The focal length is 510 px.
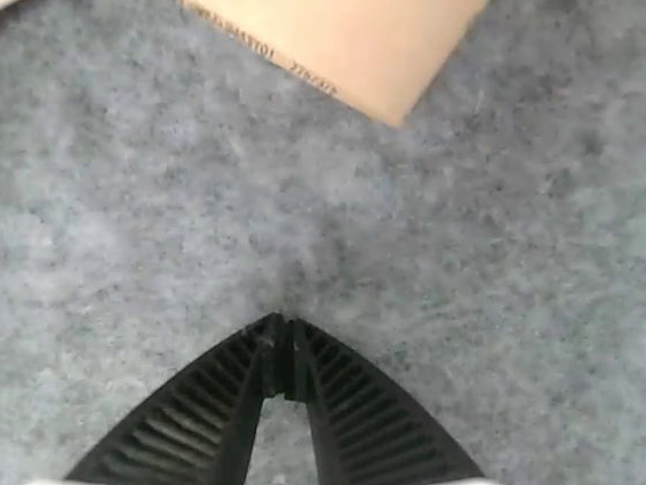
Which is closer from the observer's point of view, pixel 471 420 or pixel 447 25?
pixel 447 25

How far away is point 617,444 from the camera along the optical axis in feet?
0.41

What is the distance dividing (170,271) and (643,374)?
0.12m

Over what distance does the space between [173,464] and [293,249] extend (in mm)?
54

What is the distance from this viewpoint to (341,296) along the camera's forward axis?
12.1 centimetres

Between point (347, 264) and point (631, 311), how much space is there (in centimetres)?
6.8

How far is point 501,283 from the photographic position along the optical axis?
0.12 meters

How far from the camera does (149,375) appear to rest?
124 millimetres

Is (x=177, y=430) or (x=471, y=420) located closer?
(x=177, y=430)

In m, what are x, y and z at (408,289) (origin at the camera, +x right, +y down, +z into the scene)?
(0.020, 0.011, 0.121)

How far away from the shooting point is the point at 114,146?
0.12 m

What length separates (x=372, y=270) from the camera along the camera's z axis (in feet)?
0.40

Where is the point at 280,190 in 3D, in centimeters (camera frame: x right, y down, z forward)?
(-1.0, -1.2, 12.0)

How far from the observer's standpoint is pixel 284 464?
0.12 metres

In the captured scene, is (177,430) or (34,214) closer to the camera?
(177,430)

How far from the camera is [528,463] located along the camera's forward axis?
0.12 m

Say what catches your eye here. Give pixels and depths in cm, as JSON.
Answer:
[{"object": "cup", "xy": [326, 22], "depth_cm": 7.0}]
